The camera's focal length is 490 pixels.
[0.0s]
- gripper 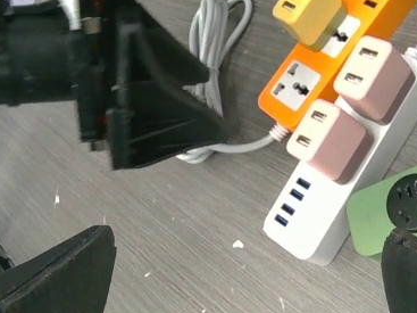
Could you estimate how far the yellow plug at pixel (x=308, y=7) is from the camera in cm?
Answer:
34.5 cm
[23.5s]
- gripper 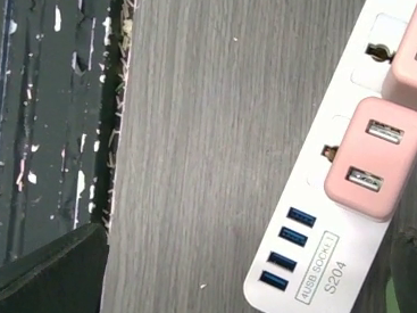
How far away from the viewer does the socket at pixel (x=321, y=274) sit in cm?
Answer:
21.2 cm
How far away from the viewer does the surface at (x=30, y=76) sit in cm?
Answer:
28.6 cm
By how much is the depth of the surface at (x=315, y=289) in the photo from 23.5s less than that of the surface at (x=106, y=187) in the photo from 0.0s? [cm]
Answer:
33.4 cm
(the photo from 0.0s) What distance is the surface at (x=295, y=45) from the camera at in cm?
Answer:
43.5 cm
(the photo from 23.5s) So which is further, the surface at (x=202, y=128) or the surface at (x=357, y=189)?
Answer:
the surface at (x=202, y=128)
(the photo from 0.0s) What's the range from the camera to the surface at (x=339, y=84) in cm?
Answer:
30.2 cm
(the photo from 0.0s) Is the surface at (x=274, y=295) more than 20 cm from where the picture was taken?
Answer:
yes
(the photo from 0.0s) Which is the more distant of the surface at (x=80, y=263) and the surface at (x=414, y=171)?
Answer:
the surface at (x=414, y=171)
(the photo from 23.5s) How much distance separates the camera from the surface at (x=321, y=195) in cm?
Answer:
21.4 cm
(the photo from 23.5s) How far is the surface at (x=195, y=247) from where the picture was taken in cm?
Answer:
25.8 cm
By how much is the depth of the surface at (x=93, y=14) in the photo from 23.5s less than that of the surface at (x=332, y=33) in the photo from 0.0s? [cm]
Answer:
9.0 cm
